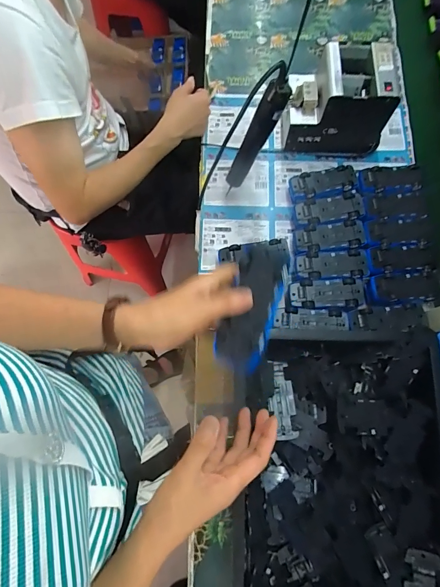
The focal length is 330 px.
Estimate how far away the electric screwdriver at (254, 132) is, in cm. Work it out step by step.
Edge pixels: (284, 78), (229, 188)
Actual size across the view ≈ 21.1 cm
Size in the image = √((284 - 229)² + (188 - 78)²) = 123 px
Distance = focal length × actual size / size in the image = 330 × 21.1 / 123 = 56.6 cm
